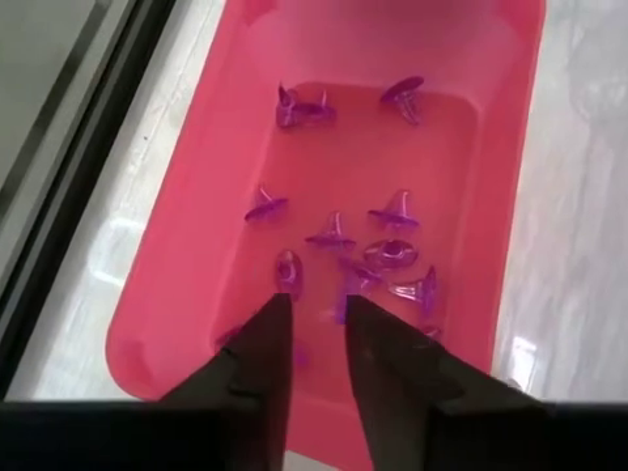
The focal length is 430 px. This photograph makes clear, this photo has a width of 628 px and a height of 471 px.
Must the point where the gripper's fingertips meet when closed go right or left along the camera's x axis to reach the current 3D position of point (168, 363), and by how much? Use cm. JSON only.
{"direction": "left", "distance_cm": 5.9}

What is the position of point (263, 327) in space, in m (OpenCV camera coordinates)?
(-0.010, 0.018, 0.084)

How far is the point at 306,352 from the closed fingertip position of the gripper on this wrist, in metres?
0.092

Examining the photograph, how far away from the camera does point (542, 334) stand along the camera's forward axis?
185 millimetres

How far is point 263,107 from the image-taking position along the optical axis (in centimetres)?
21.7

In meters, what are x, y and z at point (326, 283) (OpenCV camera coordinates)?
(0.005, 0.023, 0.203)

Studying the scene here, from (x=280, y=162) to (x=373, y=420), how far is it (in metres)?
0.165

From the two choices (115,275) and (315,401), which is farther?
(115,275)

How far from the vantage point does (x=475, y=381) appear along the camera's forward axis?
0.215ft

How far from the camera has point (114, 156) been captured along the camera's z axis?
0.825 ft

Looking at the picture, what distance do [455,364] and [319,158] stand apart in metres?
0.166

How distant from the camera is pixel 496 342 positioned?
0.187 metres

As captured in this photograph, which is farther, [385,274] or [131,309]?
[385,274]

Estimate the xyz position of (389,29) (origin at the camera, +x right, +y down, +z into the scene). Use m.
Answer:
(0.034, -0.094, 0.197)

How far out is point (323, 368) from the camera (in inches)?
7.55

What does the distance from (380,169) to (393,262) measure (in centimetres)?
4.9

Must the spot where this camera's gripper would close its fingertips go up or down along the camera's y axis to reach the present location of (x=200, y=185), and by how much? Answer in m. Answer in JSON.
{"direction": "up", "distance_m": 0.042}

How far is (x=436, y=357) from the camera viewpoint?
73 millimetres

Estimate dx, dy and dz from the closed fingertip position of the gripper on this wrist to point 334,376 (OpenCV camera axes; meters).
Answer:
(0.007, 0.043, 0.080)

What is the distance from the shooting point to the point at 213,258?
19.5 cm

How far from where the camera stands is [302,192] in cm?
21.9

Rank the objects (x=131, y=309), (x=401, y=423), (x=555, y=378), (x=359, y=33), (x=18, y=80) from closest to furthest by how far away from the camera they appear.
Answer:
1. (x=401, y=423)
2. (x=131, y=309)
3. (x=555, y=378)
4. (x=359, y=33)
5. (x=18, y=80)

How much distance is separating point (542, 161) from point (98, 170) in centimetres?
24.2

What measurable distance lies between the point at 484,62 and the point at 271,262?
135 millimetres

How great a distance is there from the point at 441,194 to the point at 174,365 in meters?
0.144

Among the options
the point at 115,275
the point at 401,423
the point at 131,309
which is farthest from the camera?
the point at 115,275

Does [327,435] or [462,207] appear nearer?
[327,435]
